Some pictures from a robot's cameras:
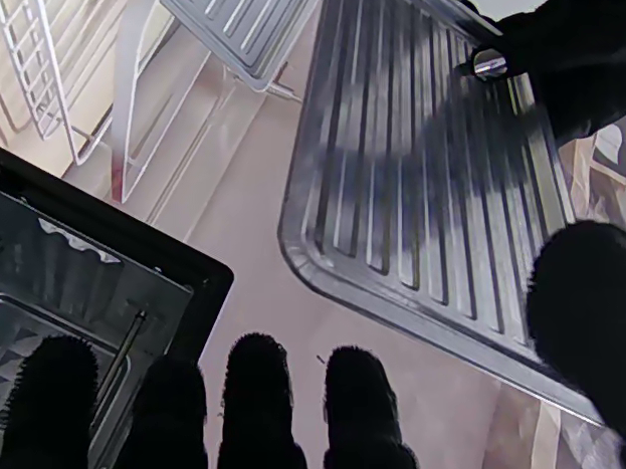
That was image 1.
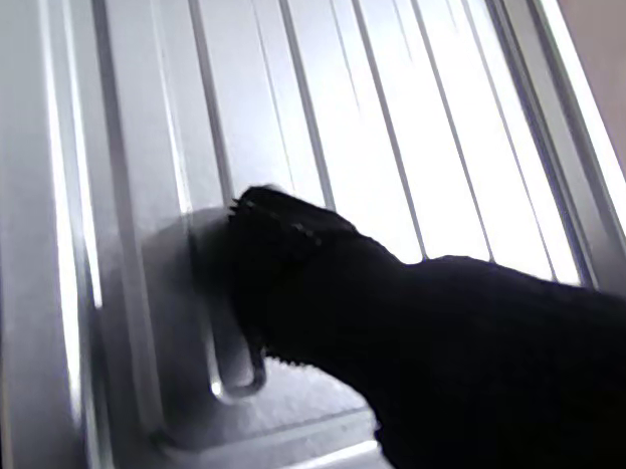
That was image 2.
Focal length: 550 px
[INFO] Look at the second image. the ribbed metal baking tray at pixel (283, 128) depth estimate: 13.5 centimetres
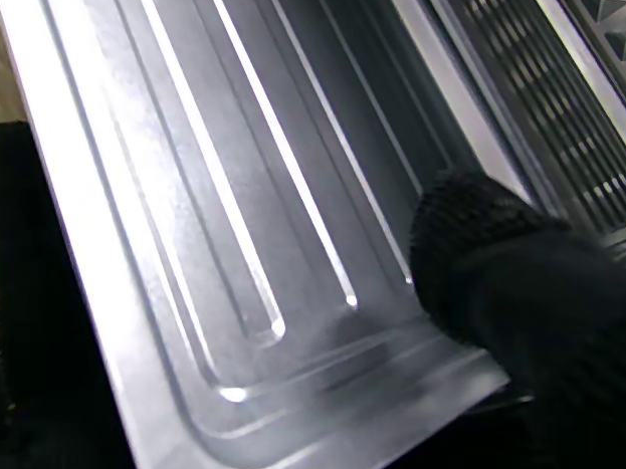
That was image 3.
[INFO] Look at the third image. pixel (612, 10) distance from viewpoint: 23.8 centimetres
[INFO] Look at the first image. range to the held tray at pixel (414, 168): 21.9 centimetres
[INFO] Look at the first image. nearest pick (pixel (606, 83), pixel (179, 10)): pixel (606, 83)
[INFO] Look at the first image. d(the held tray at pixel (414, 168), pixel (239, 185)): 52.5 centimetres
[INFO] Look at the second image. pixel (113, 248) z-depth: 10.2 centimetres
